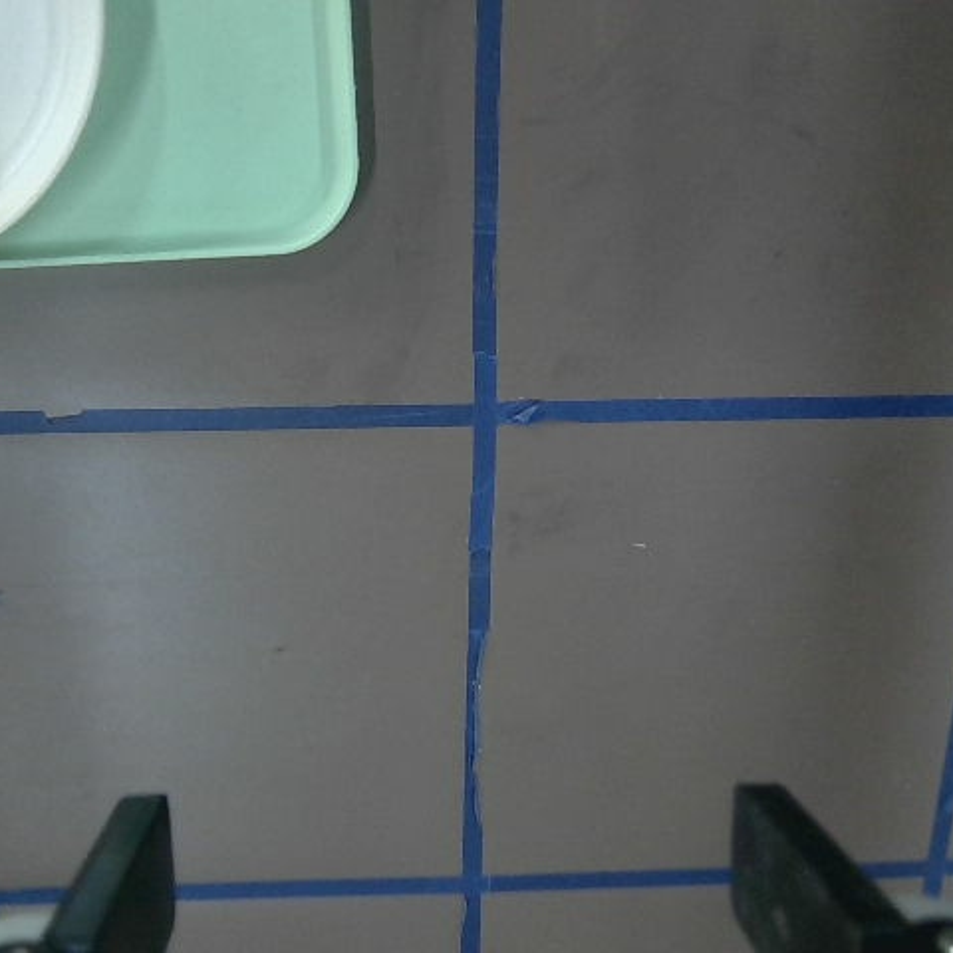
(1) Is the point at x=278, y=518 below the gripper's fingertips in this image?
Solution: No.
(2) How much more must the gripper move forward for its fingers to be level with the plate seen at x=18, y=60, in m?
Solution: About 0.214 m.
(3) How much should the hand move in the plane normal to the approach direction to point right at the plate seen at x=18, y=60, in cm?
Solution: Go 15.2 cm left and 19.8 cm up.
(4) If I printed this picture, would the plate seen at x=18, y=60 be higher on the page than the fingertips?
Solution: Yes.
